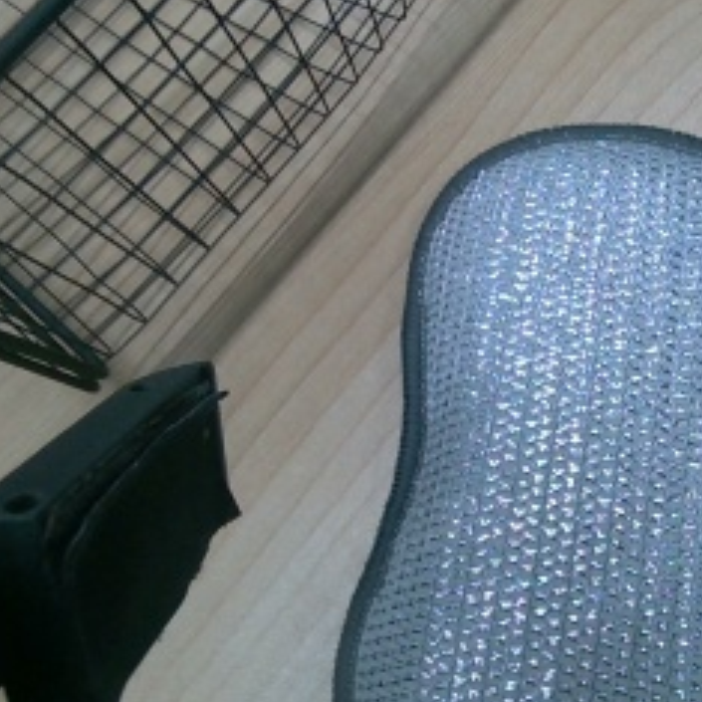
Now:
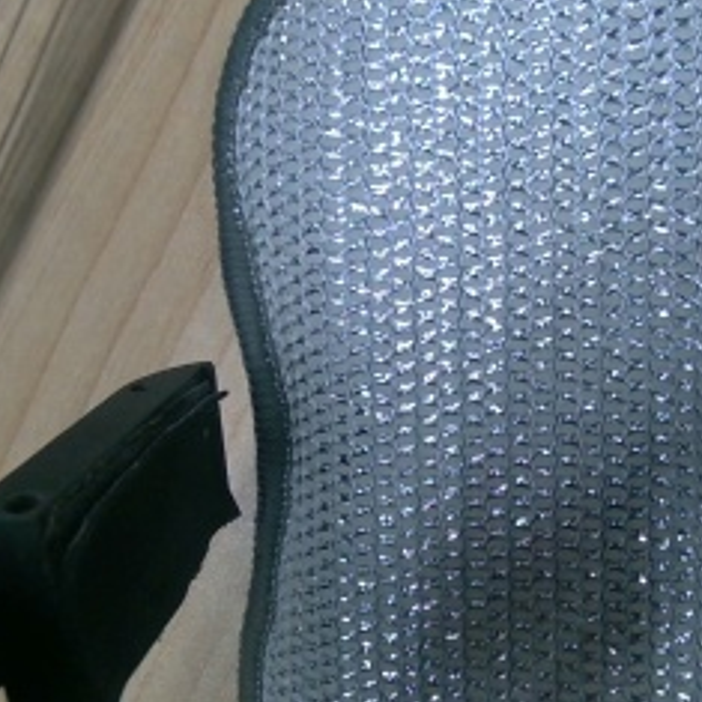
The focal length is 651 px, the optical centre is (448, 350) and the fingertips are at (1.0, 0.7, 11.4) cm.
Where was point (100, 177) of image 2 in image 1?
[326, 267]
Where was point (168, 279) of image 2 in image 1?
[355, 337]
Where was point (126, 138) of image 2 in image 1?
[350, 246]
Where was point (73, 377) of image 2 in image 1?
[271, 395]
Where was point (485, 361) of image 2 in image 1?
[574, 405]
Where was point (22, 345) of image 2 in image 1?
[244, 366]
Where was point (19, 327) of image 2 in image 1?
[246, 354]
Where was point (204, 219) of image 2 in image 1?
[391, 301]
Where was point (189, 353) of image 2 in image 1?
[359, 388]
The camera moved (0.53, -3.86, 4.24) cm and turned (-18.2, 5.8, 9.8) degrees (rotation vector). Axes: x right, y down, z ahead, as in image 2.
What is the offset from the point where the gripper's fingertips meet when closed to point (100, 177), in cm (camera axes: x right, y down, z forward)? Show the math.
Match in image 1: (326, 267)
Lens distortion: small
With the camera's turn undone = (326, 267) rotated by (18.2, -5.8, -9.8) degrees = (208, 67)
Shift in y = 67 - 177 = -110 px
Pixels from centre = 67 - 350 = -283 px
Depth = (focal length * move down - pixels from centre * move ahead) / shift = (651 * (-3.86) - (-283) * 4.24) / (-110) = (-2512.86 - (-1199.92)) / (-110) = -1312.94 / (-110) = 11.9 cm
Right of the camera = (x - centre x) * depth / focal length = (100 - 448) * 11.9 / 651 = -6.4 cm
Down from the camera = (y - centre y) * depth / focal length = (177 - 350) * 11.9 / 651 = -3.2 cm
From the fingertips = (right, down, depth) - fingertips = (-6.4, -3.2, 11.9) - (1.0, 0.7, 11.4) = (-7.4, -3.9, 0.5) cm
If I closed now, would that point be between the fingertips? no
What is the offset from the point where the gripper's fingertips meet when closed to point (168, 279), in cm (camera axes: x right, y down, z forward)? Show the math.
Match in image 1: (355, 337)
Lens distortion: small
With the camera's turn undone = (355, 337) rotated by (18.2, -5.8, -9.8) degrees = (260, 144)
Shift in y = 144 - 279 = -135 px
Pixels from centre = 144 - 350 = -206 px
Depth = (focal length * move down - pixels from centre * move ahead) / shift = (651 * (-3.86) - (-206) * 4.24) / (-135) = (-2512.86 - (-873.44)) / (-135) = -1639.42 / (-135) = 12.1 cm
Right of the camera = (x - centre x) * depth / focal length = (168 - 448) * 12.1 / 651 = -5.2 cm
Down from the camera = (y - centre y) * depth / focal length = (279 - 350) * 12.1 / 651 = -1.3 cm
From the fingertips = (right, down, depth) - fingertips = (-5.2, -1.3, 12.1) - (1.0, 0.7, 11.4) = (-6.2, -2.0, 0.7) cm
If I closed now, would that point be between the fingertips? no
